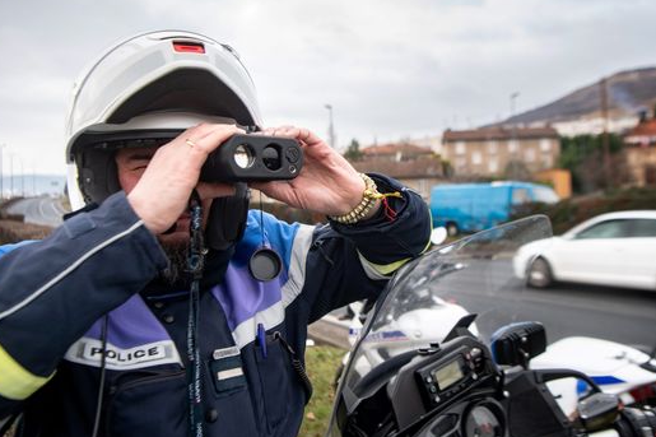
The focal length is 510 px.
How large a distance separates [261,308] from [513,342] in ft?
3.02

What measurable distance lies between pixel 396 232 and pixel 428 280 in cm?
48

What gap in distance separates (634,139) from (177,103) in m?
41.3

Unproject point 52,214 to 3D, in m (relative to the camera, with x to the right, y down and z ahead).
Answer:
(-1.21, -0.02, 2.21)

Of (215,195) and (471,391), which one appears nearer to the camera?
(215,195)

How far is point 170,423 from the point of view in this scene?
1127mm

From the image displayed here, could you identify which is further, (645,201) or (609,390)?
(645,201)

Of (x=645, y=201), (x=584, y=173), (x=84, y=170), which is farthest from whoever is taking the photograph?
(x=584, y=173)

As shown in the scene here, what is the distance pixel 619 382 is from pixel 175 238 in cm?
280

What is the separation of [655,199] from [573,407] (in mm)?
15737

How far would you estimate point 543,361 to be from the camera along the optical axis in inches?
119

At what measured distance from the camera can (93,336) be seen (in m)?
1.15

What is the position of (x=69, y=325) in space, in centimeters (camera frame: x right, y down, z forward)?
(-47, 20, 92)

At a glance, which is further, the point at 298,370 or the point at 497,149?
the point at 497,149

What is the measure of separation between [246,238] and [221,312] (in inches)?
12.2

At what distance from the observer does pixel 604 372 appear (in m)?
2.97

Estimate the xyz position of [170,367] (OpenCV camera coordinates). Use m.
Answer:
(-0.37, 0.35, 1.18)

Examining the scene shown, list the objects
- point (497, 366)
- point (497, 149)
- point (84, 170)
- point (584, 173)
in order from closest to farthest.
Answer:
point (84, 170) < point (497, 366) < point (584, 173) < point (497, 149)

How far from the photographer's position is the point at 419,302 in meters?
1.95

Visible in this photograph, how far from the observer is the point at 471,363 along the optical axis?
1586 millimetres

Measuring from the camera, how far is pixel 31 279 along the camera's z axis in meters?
0.91

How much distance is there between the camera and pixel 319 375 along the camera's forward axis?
13.6 ft

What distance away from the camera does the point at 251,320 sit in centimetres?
134
